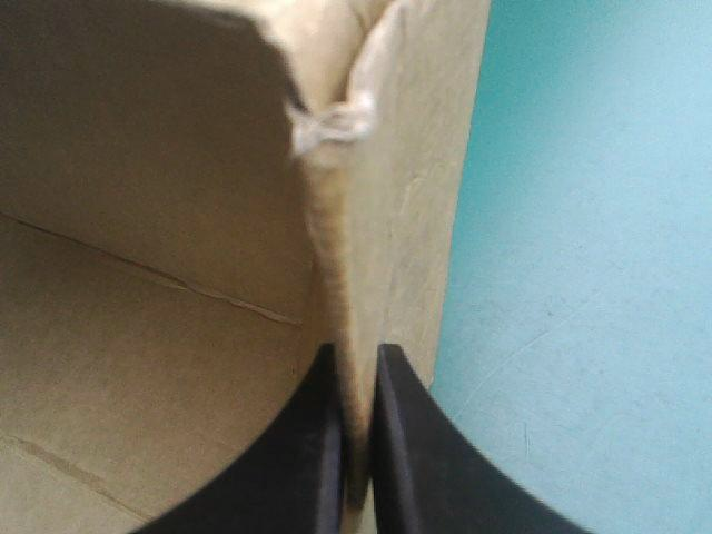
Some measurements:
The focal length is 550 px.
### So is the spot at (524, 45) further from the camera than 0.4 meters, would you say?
no

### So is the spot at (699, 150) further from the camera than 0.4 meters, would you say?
no

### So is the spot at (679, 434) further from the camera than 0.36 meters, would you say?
no

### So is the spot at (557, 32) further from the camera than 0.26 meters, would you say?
yes

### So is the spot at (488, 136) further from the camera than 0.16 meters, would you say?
yes

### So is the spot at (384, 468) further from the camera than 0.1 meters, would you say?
no

